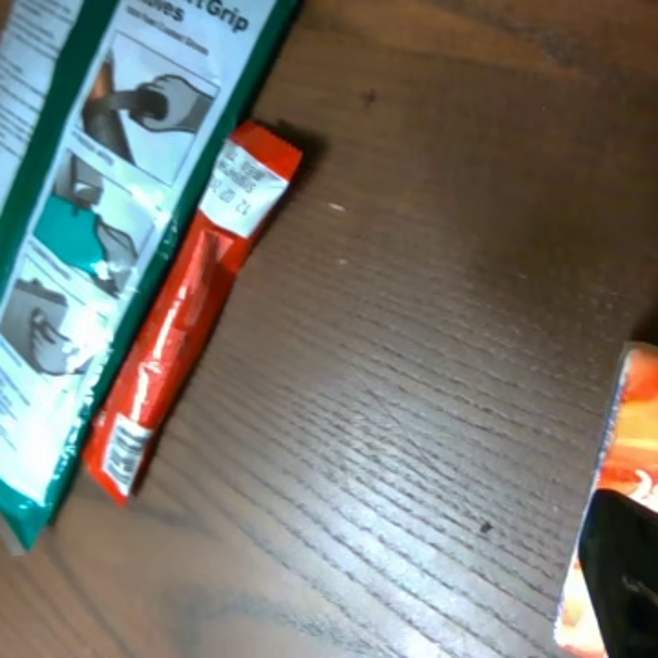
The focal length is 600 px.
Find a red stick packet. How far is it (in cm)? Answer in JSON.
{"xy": [258, 161], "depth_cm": 19.5}
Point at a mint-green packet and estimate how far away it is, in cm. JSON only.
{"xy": [125, 75], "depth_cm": 21.6}
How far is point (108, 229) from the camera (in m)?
0.223
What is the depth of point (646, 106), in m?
0.150
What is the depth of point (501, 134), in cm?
16.8
